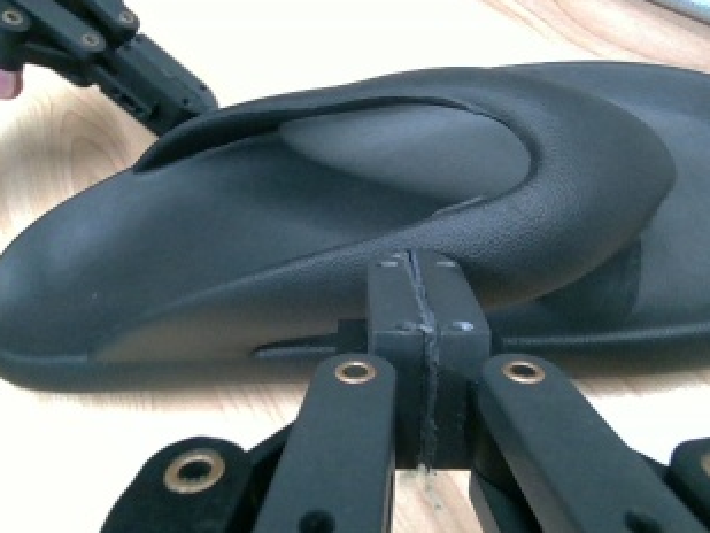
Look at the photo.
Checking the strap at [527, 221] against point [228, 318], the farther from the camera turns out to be point [228, 318].
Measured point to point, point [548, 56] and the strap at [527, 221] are 5.2 in apart.
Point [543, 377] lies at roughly 2.8 in from the camera.
